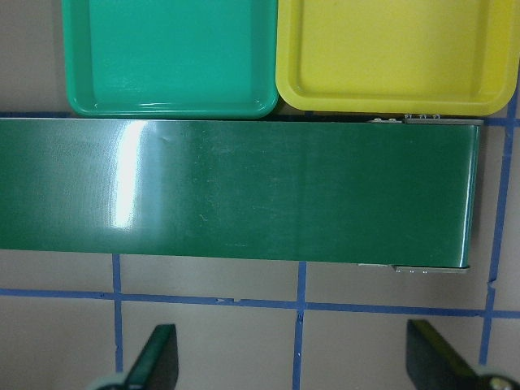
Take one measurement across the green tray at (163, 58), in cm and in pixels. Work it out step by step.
True size ≈ 24.8 cm
Edges: (65, 58), (275, 58)
Size in the image = 275 - 65 = 210 px
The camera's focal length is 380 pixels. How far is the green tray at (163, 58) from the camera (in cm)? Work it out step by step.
Distance = focal length * true size / size in the image = 380 * 24.8 / 210 = 44.9 cm
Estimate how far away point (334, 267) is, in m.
0.485
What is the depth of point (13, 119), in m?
0.416
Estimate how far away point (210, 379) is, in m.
0.521
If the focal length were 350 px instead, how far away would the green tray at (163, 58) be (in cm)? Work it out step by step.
Distance = focal length * true size / size in the image = 350 * 24.8 / 210 = 41.3 cm
